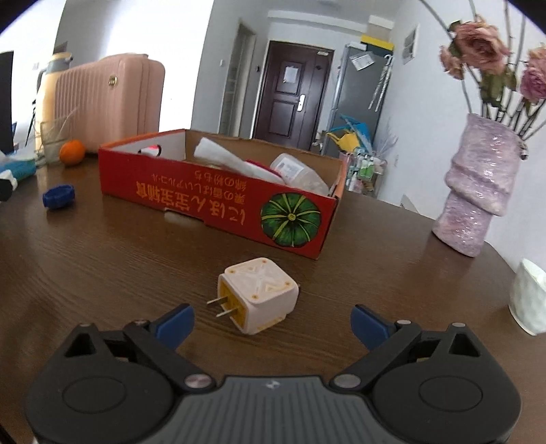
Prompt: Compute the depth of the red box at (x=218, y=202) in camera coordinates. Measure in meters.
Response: about 0.253 meters

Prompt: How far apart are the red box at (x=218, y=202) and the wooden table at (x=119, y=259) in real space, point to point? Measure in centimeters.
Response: about 11.4 centimeters

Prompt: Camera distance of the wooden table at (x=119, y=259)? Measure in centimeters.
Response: about 20.0 centimeters

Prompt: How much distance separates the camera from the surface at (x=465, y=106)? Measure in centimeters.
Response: about 65.2 centimeters

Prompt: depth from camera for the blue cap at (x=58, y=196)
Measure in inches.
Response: about 9.3 inches

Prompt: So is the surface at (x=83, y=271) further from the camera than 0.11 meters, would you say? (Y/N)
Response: Y

